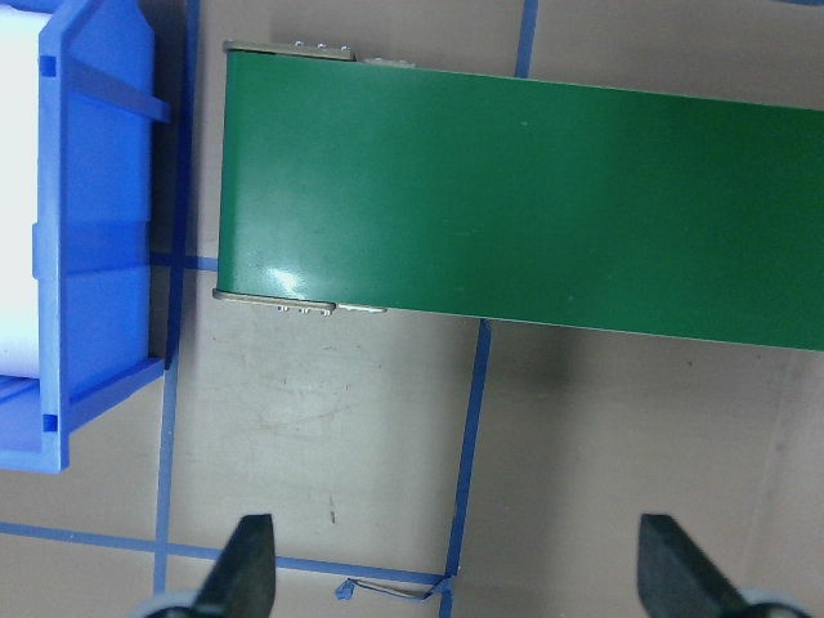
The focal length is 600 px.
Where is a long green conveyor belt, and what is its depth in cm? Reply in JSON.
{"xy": [505, 198], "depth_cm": 38.0}
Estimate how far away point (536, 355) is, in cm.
46.3
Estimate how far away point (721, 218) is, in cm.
38.1
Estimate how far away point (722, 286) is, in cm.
38.6
